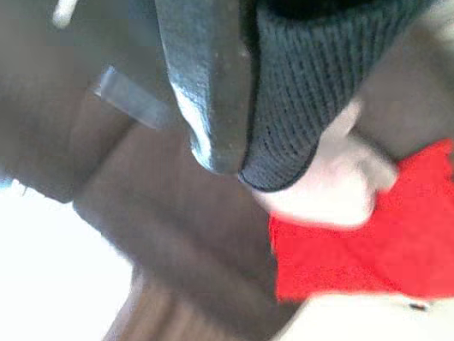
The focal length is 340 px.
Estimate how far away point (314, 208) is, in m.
0.704
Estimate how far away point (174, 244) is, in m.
0.976
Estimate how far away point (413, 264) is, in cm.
74.5
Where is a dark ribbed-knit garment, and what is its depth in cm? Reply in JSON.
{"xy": [315, 60], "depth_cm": 6.8}
